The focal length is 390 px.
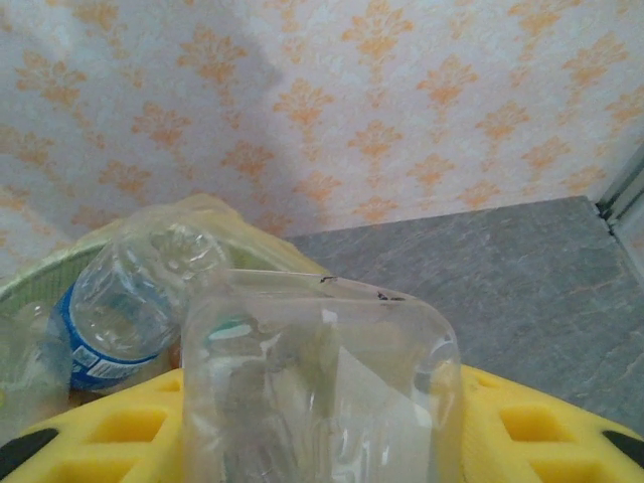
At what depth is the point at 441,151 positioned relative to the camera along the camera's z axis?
46.1cm

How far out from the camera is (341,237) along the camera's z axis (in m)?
0.56

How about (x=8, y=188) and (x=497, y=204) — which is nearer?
(x=8, y=188)

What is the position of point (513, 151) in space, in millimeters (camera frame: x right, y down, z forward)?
(227, -105, 473)

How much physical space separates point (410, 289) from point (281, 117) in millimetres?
267

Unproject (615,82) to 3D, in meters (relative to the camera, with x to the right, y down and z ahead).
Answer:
(0.299, -0.161, 0.403)

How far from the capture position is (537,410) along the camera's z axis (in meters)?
0.07

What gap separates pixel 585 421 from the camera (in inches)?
2.59

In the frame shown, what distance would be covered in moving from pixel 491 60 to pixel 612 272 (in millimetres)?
321

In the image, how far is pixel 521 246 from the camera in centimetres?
52.6

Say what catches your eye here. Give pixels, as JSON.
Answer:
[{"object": "clear square-sided plastic bottle", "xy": [322, 372]}]

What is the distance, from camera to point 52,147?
1.301ft

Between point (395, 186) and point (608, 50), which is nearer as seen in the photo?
point (608, 50)

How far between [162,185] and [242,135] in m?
0.12

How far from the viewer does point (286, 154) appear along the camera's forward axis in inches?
17.31

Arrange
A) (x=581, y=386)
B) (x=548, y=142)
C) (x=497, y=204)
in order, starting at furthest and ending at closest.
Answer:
1. (x=497, y=204)
2. (x=548, y=142)
3. (x=581, y=386)

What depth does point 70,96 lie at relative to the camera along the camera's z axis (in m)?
0.35

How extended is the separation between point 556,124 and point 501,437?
18.82 inches
